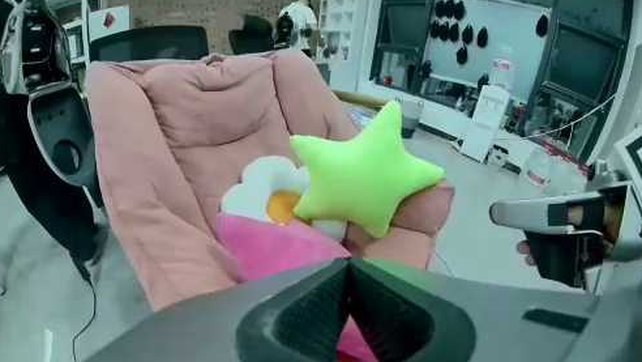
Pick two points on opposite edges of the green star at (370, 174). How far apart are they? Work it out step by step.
Physical size: about 29.1 cm
Endpoints: (301, 199), (416, 158)
Size in pixels = sqrt((416 - 301)^2 + (199 - 158)^2) = 122 px
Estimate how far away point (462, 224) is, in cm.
126.1
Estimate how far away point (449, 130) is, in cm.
260.5
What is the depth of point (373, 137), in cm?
42.3
